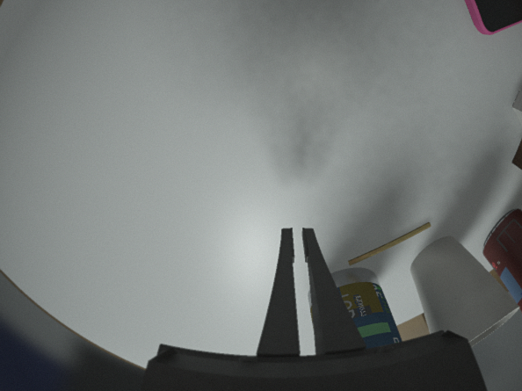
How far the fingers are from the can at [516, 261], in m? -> Approximately 0.229 metres.
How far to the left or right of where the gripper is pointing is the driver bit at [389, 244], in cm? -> Right by 7.5 centimetres.
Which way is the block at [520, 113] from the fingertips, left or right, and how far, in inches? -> Right by 6.7 inches.
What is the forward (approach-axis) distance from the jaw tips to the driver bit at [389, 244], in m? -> Approximately 0.024 metres.
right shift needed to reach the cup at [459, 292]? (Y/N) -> Y.
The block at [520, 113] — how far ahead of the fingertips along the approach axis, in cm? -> Approximately 2.0 centimetres.
